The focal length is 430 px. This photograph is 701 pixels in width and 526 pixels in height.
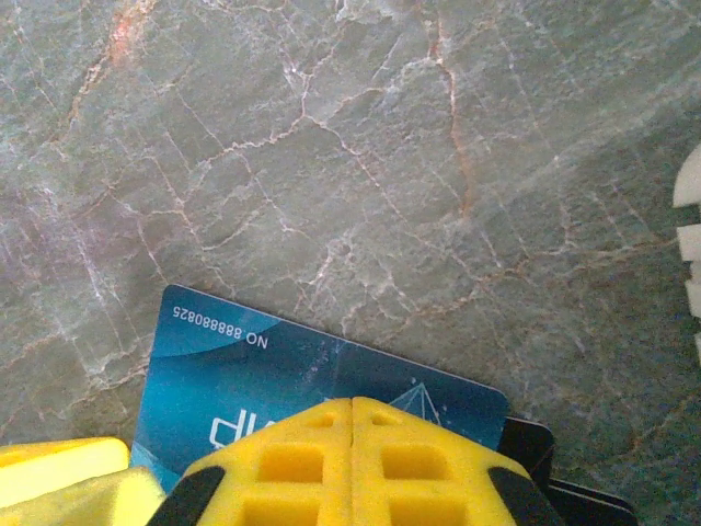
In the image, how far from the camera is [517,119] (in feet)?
0.283

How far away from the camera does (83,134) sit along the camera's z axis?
11.9cm

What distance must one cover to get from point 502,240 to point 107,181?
0.104 m

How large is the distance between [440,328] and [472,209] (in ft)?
0.085

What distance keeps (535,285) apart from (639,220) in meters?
0.022

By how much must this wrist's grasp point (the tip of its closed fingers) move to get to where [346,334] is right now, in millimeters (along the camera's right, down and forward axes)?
(-2, -18, 4)

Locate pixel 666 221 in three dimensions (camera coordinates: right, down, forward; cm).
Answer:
(5.8, -0.7, 7.9)

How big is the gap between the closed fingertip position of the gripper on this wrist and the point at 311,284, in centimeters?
3.2

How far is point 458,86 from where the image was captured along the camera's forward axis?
0.293ft

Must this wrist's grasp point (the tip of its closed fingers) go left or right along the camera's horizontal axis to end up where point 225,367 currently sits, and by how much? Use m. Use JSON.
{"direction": "left", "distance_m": 0.032}

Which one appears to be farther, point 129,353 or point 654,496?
point 129,353

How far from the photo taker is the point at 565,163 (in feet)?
0.275

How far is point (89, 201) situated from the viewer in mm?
119

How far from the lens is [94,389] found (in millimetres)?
120

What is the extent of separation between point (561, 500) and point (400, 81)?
0.301 ft

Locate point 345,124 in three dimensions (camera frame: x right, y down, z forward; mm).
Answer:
(-2, -31, 97)

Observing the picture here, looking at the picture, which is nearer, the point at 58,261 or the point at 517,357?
the point at 517,357

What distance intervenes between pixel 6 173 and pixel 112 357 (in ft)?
0.218

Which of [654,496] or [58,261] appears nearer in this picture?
[654,496]

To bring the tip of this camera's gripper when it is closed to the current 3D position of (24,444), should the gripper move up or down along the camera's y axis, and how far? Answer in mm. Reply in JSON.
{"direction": "down", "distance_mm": 21}

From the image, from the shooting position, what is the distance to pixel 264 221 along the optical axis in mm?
103

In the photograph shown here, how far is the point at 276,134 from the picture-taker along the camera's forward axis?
10.2 cm

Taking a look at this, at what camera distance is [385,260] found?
0.095m

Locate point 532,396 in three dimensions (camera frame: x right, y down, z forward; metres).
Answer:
(0.036, 0.028, 0.086)

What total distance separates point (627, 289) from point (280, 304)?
0.073 m
